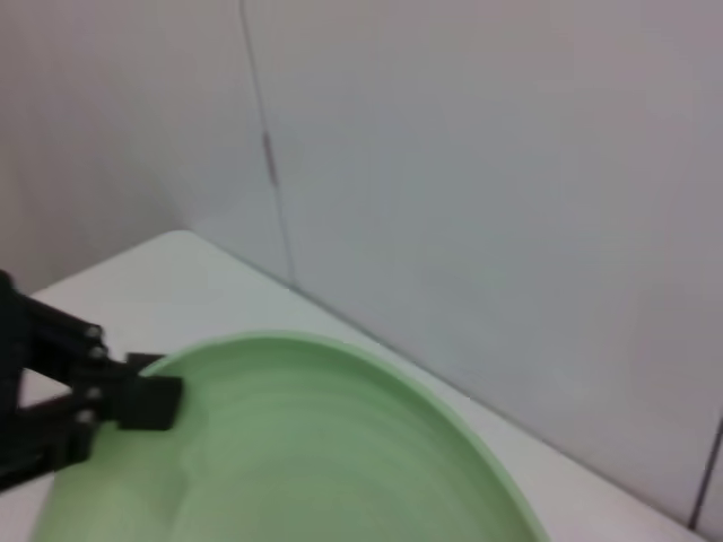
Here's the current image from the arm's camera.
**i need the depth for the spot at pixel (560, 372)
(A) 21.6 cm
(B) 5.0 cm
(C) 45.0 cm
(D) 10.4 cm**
C

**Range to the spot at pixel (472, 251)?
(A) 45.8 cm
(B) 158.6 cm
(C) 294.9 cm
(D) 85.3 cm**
A

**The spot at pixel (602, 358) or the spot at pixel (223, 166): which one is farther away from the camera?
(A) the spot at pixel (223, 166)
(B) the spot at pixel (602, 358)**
A

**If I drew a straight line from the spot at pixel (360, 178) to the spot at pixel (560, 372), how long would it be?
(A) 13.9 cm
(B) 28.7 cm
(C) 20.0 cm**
C

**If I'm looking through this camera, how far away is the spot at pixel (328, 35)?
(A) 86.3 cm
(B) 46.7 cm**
B

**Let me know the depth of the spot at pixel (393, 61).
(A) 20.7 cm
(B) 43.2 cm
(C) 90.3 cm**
B

